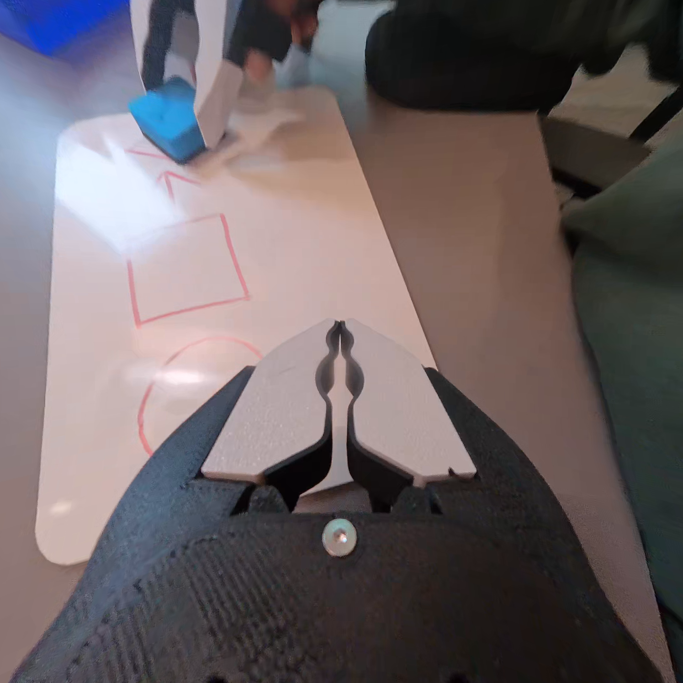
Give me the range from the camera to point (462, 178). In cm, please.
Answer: around 23.3 centimetres
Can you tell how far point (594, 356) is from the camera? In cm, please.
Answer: around 18.5 centimetres
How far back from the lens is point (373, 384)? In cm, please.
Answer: around 8.9 centimetres
